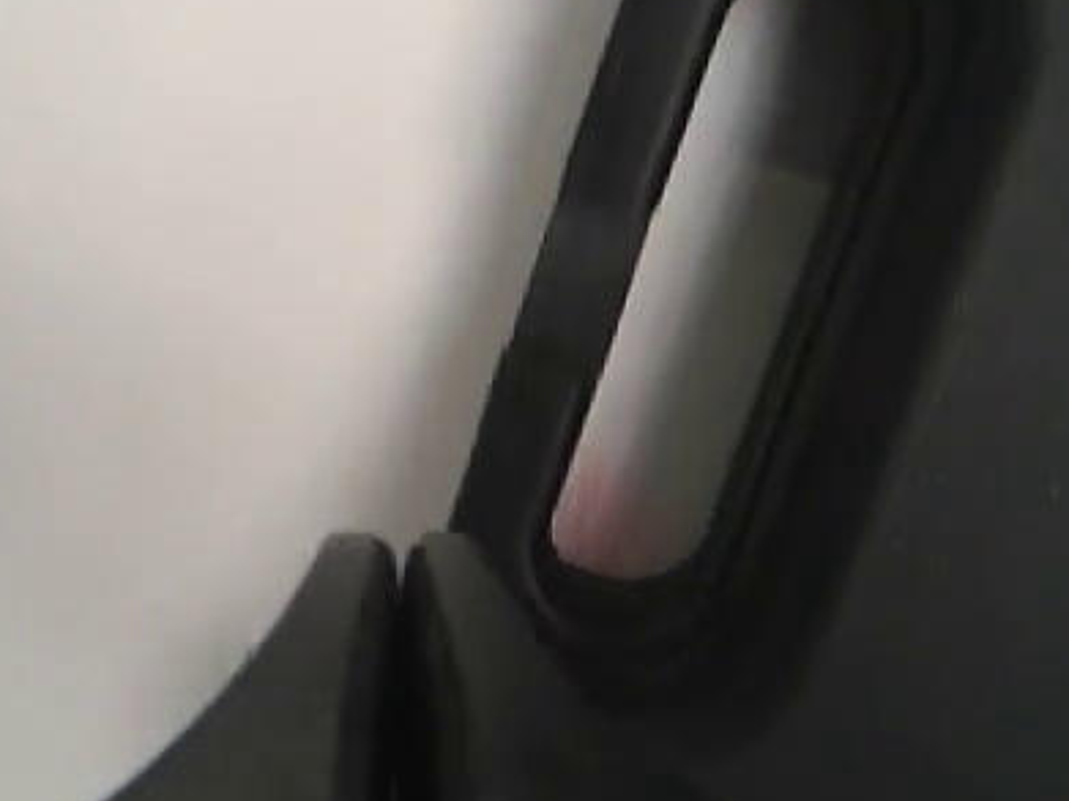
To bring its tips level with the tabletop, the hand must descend 111 mm.
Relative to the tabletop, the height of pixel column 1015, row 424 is 57 mm.
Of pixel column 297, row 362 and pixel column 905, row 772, pixel column 905, row 772 is higher.
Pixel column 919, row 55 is 50 mm above the tabletop.
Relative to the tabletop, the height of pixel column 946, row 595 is 57 mm.
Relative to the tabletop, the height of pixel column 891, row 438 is 57 mm.
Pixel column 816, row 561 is 53 mm above the tabletop.
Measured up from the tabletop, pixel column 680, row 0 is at 37 mm.
